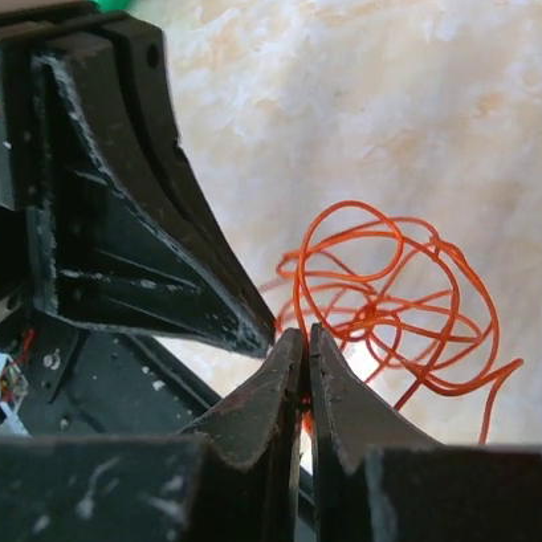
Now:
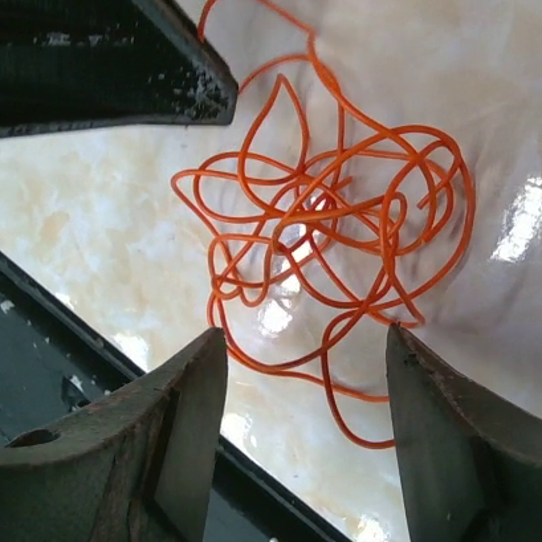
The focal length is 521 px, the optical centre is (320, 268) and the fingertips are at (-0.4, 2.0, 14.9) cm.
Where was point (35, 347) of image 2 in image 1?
[178, 418]
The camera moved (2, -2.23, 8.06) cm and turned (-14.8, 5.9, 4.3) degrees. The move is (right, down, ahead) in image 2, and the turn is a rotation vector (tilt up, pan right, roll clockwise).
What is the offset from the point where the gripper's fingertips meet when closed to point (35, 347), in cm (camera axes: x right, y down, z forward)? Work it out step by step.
Same point in image 1: (178, 418)
Lens distortion: small
With the camera's turn undone = (178, 418) rotated by (14.8, -5.9, -4.3) degrees = (132, 294)
Parallax in x = 132 - 35 = 97 px
Pixels from centre = 132 - 320 = -188 px
Depth = (focal length * move right - pixels from centre * move ahead) / parallax = (521 * 2 - (-188) * 8.06) / 97 = (1042 - (-1515.28)) / 97 = 2557.28 / 97 = 26.4 cm
Right of the camera ~ -14.6 cm
Down from the camera ~ 4.1 cm
Offset = (right, down, depth) - fingertips = (-14.6, 4.1, 26.4) - (-0.4, 2.0, 14.9) = (-14.2, 2.1, 11.5) cm
Would the fingertips close on that exact spot? no
